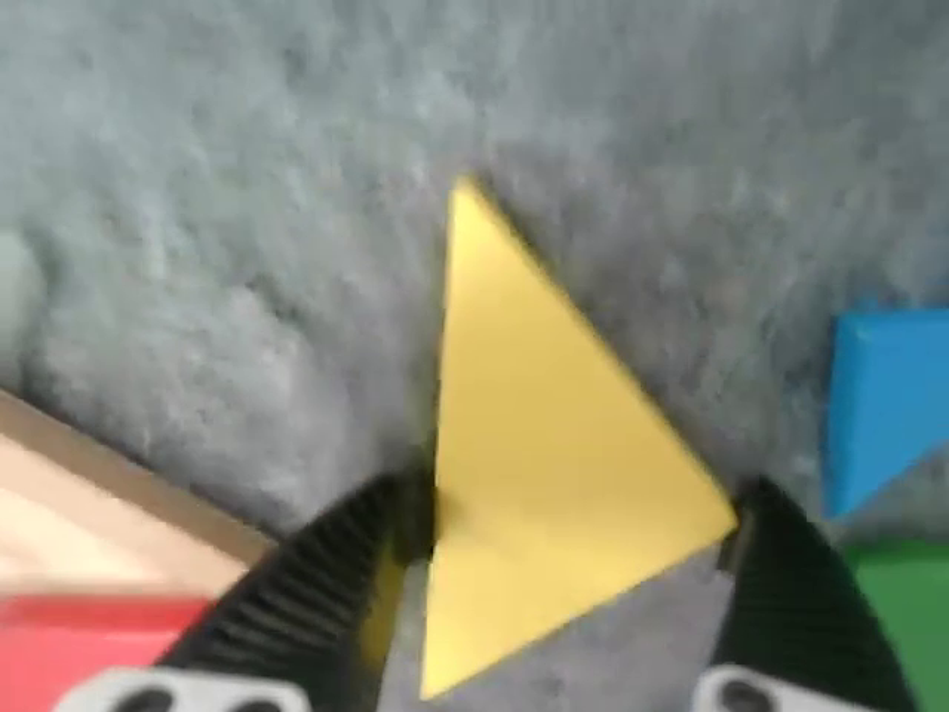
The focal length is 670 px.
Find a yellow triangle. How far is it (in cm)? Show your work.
Location: (574, 496)
Edge pixels: (438, 439), (691, 454)
Apparent span = √((691 − 438)² + (454 − 439)²) = 253 px
Actual span ≈ 4.0 cm
Distance from the camera = focal length × actual span ÷ apparent span = 670 × 4.0 ÷ 253 = 10.6 cm
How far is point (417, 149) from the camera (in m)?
0.093
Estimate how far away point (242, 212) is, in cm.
9.7
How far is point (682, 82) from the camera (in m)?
0.089
